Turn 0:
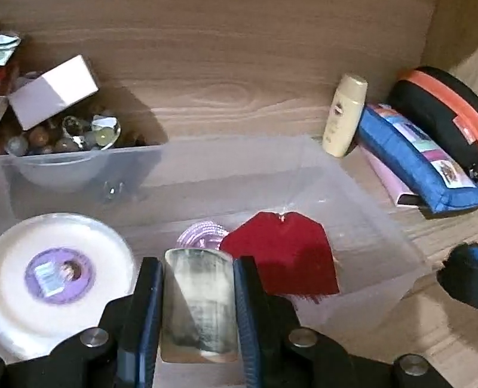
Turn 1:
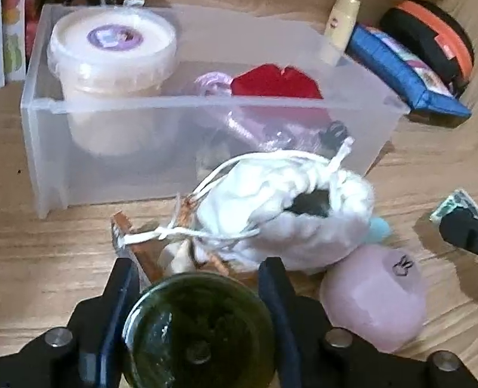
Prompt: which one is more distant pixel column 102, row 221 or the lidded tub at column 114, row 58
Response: pixel column 102, row 221

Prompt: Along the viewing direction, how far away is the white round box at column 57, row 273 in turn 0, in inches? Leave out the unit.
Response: 5.2

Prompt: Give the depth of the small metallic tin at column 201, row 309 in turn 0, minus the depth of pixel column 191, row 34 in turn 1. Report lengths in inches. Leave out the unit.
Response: -7.8

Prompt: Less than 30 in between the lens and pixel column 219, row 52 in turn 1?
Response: yes

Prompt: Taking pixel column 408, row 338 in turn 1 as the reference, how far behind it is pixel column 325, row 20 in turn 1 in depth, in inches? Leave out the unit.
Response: 12.4

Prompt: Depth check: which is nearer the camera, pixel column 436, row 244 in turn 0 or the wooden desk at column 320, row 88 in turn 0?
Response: pixel column 436, row 244 in turn 0

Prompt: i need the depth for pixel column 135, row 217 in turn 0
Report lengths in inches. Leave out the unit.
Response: 11.5

